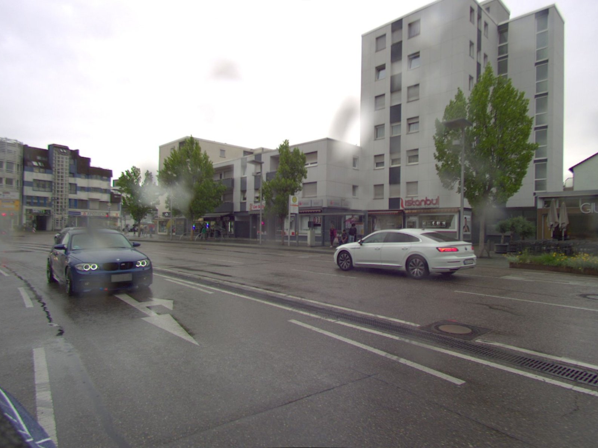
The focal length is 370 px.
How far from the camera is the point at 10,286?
9774 mm

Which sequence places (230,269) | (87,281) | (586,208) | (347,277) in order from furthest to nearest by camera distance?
(586,208), (230,269), (347,277), (87,281)

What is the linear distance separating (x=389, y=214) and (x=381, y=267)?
22.0 metres

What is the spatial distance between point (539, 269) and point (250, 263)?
10.7 m

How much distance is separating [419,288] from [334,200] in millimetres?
24511

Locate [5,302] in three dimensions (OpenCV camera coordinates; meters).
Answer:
(-5.89, 1.53, 7.65)

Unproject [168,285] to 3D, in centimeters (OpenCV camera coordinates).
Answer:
(-332, 152, 957)

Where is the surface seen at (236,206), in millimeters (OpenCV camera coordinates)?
(-7130, -2007, 43134)

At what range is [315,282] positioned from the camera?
32.9 feet

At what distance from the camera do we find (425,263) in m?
10.3

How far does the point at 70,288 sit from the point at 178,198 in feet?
109

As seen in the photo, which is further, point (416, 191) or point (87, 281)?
point (416, 191)

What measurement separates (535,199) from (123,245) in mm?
33114

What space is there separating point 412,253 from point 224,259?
1014 centimetres

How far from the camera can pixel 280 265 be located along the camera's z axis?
1485 centimetres

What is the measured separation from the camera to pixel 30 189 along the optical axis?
78405 mm

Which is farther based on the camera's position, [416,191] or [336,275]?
[416,191]

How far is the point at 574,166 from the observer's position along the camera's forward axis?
50.4 metres

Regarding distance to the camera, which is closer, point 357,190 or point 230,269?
point 230,269

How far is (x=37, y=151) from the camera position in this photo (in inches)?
3183

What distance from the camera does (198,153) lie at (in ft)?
133

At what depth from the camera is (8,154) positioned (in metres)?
73.7

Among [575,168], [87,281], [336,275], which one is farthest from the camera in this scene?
[575,168]
